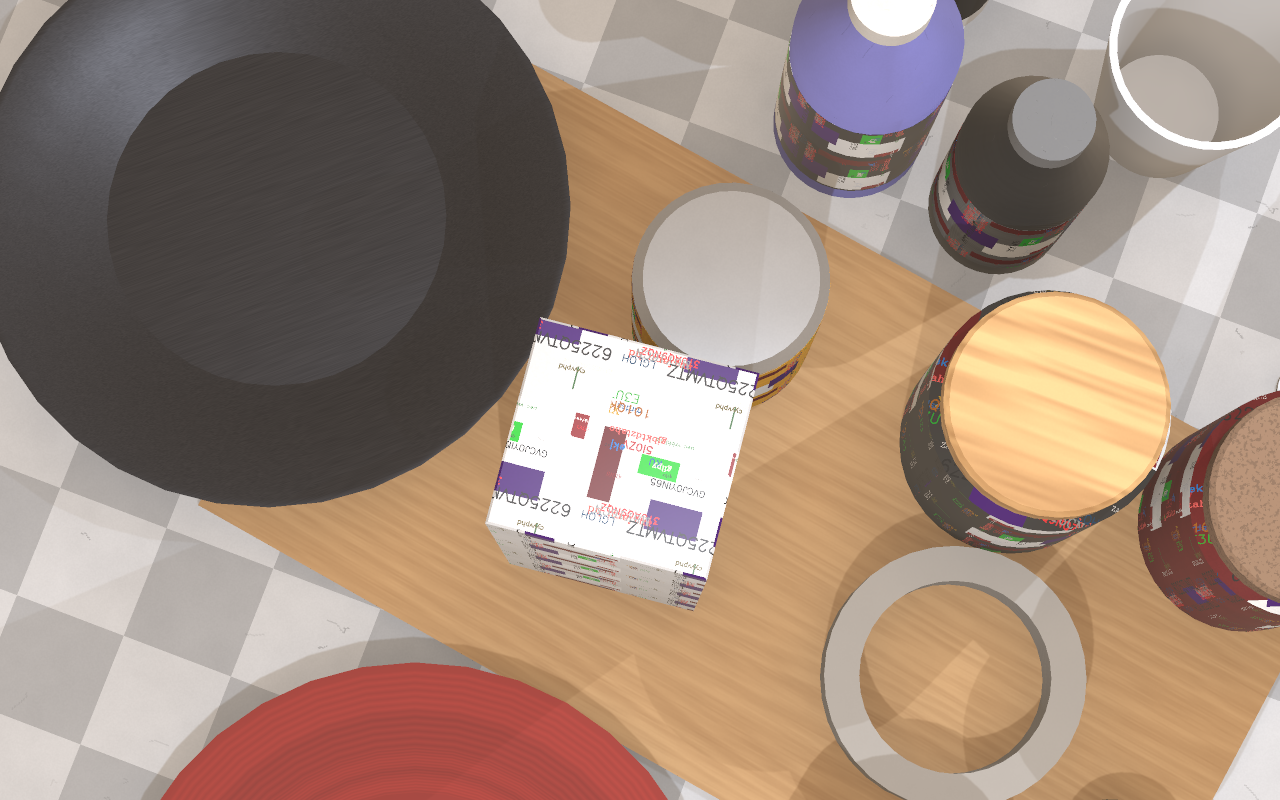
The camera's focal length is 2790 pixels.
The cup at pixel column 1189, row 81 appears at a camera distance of one thousand one hundred fifty-nine millimetres.
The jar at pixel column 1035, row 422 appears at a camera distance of one thousand five millimetres.
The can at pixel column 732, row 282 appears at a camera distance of one thousand thirty-seven millimetres.
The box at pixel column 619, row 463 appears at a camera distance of nine hundred forty-one millimetres.
